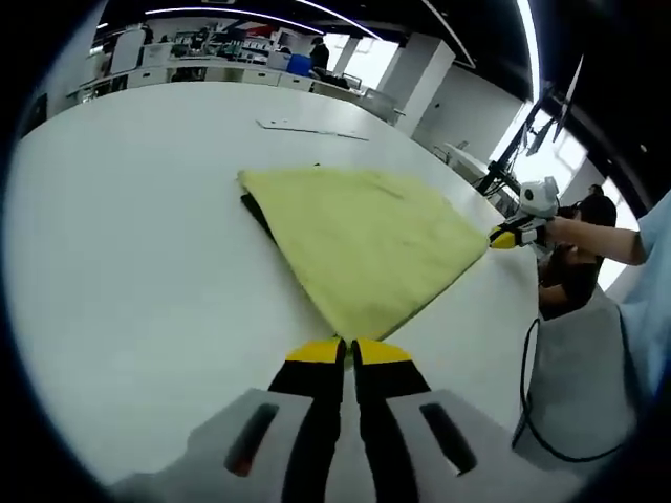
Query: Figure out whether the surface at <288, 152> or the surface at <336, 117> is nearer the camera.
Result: the surface at <288, 152>
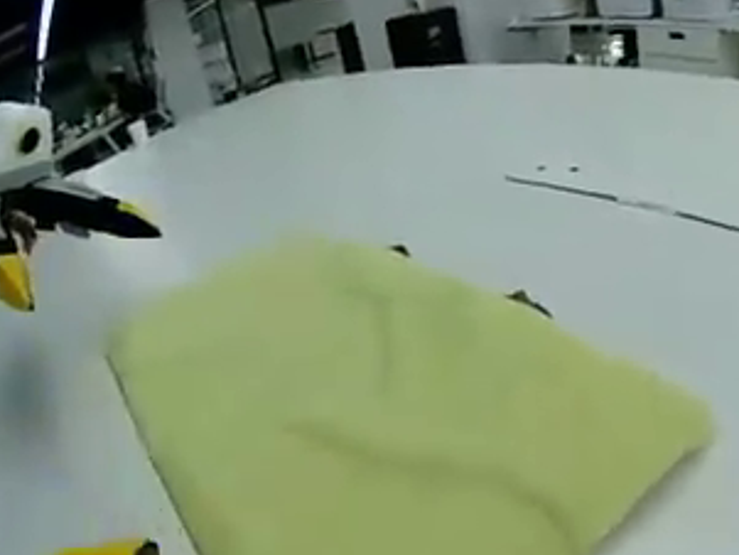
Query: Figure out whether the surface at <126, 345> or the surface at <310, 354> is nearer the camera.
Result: the surface at <310, 354>
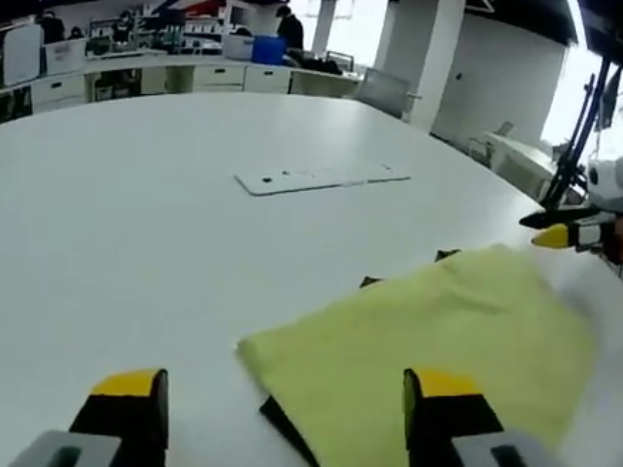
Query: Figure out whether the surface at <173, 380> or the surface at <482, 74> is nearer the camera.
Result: the surface at <173, 380>
